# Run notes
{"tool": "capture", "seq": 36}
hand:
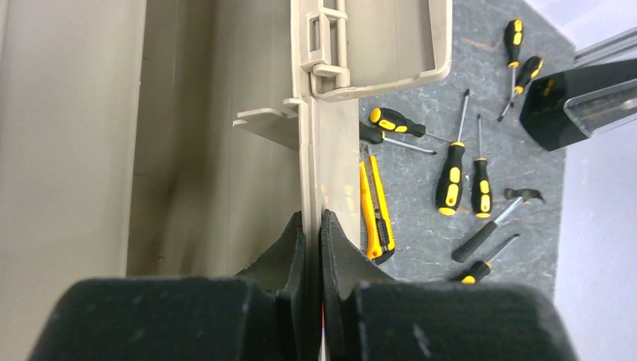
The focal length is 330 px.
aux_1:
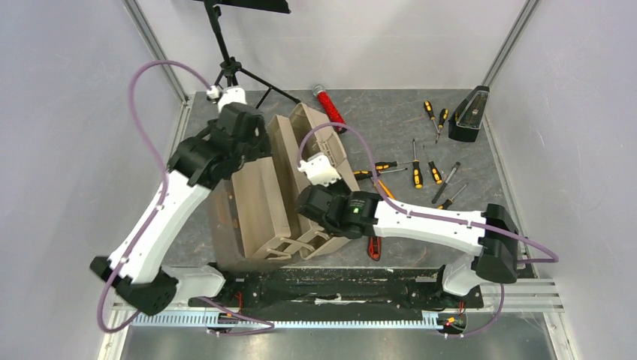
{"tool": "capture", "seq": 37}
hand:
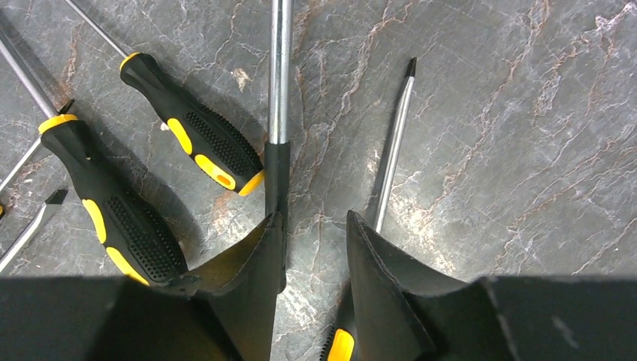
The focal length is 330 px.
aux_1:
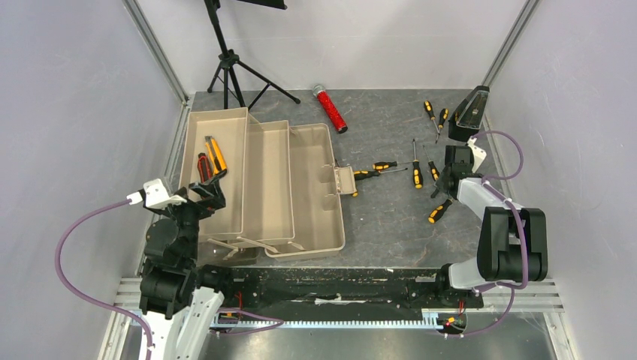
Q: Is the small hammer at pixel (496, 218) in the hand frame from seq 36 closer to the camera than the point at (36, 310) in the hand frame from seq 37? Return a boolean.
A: False
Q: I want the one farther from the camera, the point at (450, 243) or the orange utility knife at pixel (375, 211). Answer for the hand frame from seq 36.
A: The point at (450, 243)
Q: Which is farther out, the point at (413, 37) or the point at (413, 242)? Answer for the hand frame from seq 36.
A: The point at (413, 242)
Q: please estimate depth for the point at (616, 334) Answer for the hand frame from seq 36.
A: 18.7 in
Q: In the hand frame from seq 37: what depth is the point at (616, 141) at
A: 6.5 in
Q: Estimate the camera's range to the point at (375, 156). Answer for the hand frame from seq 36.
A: 15.9 in
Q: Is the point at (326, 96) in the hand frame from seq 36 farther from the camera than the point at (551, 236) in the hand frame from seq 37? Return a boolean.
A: False
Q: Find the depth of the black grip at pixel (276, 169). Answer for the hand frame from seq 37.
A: 5.9 in
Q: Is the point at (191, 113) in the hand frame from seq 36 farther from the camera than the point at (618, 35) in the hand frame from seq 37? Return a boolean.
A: True
